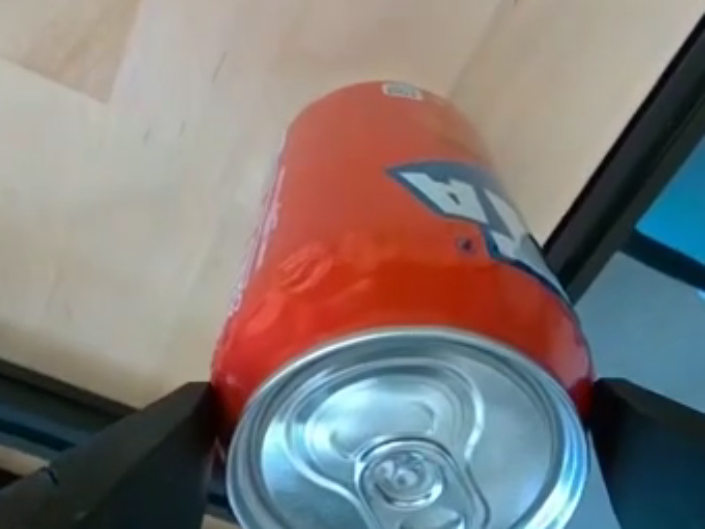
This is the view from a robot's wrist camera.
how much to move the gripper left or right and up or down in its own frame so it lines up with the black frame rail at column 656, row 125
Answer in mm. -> Go 82 mm to the right and 35 mm up.
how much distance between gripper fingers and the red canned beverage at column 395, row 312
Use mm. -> Close to 24 mm.
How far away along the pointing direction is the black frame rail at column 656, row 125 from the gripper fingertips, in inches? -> Close to 4.3 in.
